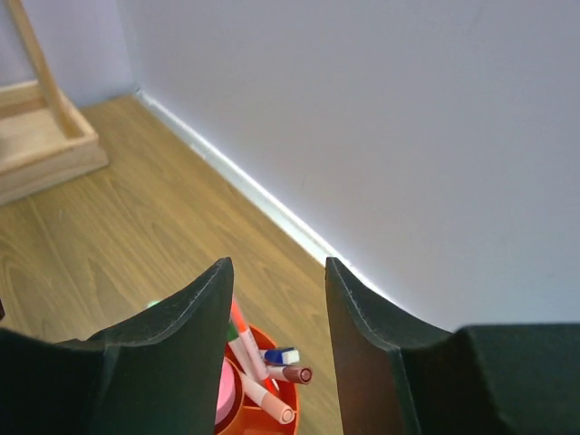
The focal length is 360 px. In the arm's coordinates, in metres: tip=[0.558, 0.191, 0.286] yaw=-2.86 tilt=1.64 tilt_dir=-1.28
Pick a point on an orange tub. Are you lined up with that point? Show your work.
Orange tub: at (246, 419)
Spot straight below the gripper: (258, 395)
Gap right in the image ≈ -0.007 m
Gap up in the image ≈ -0.008 m
Image right, in the arm's axes = (cos(yaw), sin(yaw)) = (cos(-2.86), sin(-2.86)) = (-0.961, -0.278)
Image up, in the arm's axes = (-sin(yaw), cos(yaw)) = (0.278, -0.961)
Move = gap right × image right + gap up × image up = -0.007 × (-0.961, -0.278) + (-0.008) × (0.278, -0.961) = (0.005, 0.010) m
New position = tip + move = (0.558, 0.191) + (0.005, 0.010) = (0.563, 0.201) m
Distance to move = √(0.005² + 0.010²) = 0.011 m
Lined up (within 0.02 m)? 0.011 < 0.02, so yes
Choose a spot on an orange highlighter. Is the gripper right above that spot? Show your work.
Orange highlighter: at (260, 371)
Spot straight below the gripper: (258, 395)
Gap right in the image ≈ 0.002 m
Gap up in the image ≈ 0.023 m
Image right, in the arm's axes = (cos(yaw), sin(yaw)) = (cos(-2.86), sin(-2.86)) = (-0.961, -0.278)
Image up, in the arm's axes = (-sin(yaw), cos(yaw)) = (0.278, -0.961)
Move = gap right × image right + gap up × image up = 0.002 × (-0.961, -0.278) + 0.023 × (0.278, -0.961) = (0.004, -0.023) m
New position = tip + move = (0.558, 0.191) + (0.004, -0.023) = (0.562, 0.168) m
Distance to move = √(0.004² + (-0.023)²) = 0.023 m
Lined up (within 0.02 m)? 0.023 ≥ 0.02, so no
